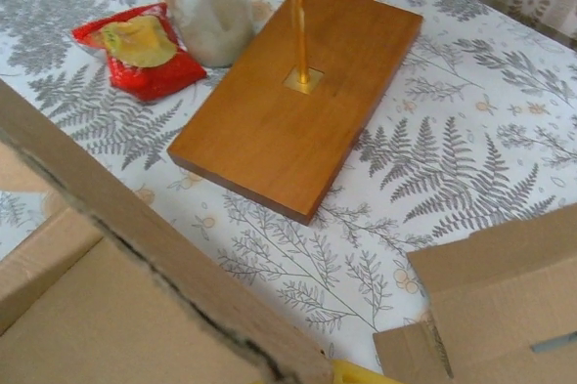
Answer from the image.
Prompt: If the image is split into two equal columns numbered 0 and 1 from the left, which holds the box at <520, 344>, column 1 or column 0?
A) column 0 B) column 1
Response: B

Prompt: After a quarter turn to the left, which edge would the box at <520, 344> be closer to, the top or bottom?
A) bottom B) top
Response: B

